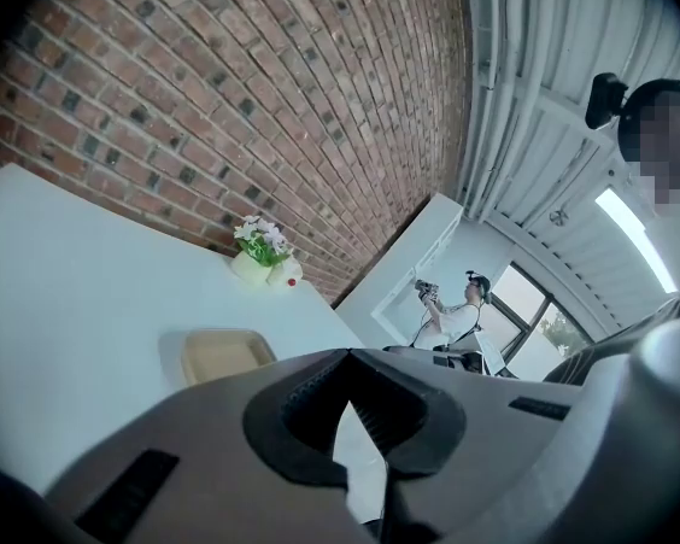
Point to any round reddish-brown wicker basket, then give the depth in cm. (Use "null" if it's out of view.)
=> null
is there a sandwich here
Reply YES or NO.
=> NO.
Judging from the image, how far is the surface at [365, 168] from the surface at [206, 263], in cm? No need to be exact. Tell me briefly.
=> Best guess: 72 centimetres.
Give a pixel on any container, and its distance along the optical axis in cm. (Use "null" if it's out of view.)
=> [222, 354], 28 centimetres
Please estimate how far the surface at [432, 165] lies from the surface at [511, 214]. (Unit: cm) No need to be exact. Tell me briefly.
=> Roughly 185 centimetres in a straight line.
